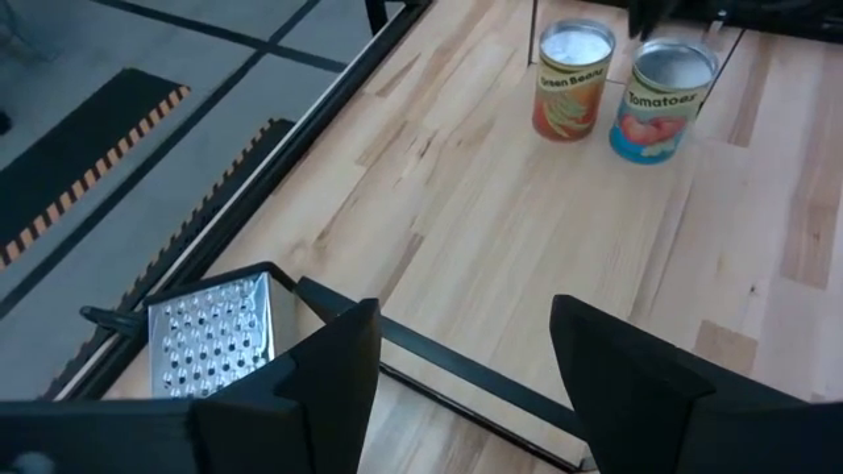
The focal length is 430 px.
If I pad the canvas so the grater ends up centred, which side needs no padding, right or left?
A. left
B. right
B
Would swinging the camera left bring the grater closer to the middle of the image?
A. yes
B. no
A
